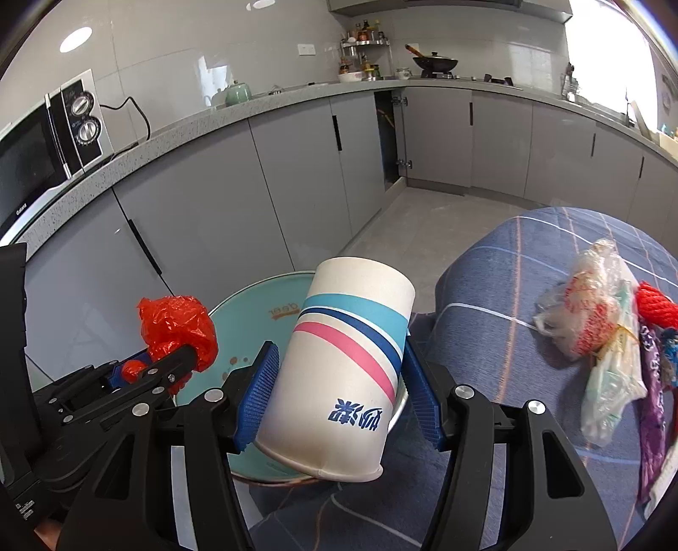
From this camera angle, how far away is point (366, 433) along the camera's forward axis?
8.2 centimetres

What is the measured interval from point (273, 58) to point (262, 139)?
0.995 metres

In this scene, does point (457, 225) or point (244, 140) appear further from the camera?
point (457, 225)

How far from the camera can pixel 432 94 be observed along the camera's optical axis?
3.970 feet

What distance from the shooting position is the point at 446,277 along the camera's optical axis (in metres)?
0.270

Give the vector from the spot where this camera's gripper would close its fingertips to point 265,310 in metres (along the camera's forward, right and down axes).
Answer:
(0.181, -0.086, 0.003)

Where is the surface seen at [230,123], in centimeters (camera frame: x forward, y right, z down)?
(52.0, -25.4, -37.8)

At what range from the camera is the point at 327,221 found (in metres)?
1.029

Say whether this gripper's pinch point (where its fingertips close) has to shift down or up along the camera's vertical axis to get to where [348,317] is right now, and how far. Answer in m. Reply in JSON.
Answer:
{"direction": "up", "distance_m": 0.022}

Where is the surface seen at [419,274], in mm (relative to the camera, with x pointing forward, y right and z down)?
(1112, 372, -19)

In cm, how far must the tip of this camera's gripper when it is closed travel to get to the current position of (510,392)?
12.1

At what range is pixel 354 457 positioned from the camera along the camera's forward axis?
7.6 cm

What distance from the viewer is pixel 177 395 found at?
192mm

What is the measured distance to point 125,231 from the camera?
40.8 cm

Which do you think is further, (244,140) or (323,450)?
(244,140)

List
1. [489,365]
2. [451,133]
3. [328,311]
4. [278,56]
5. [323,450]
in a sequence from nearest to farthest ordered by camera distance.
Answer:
[323,450] → [328,311] → [489,365] → [278,56] → [451,133]

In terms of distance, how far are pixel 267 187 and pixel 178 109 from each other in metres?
0.689

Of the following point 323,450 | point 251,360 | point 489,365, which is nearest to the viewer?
point 323,450

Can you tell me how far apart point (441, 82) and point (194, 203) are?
58.53 inches

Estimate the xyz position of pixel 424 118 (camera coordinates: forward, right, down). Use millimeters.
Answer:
(1350, 559, -1006)

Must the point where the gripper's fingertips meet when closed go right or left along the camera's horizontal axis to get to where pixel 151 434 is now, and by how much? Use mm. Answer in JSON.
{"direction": "left", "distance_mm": 55}

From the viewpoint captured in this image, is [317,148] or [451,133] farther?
[451,133]

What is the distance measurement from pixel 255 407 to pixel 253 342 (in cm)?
25.1

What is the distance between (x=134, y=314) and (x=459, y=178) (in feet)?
5.923

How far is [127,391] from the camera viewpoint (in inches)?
3.41

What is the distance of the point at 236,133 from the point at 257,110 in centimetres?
8.4

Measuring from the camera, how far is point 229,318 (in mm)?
283
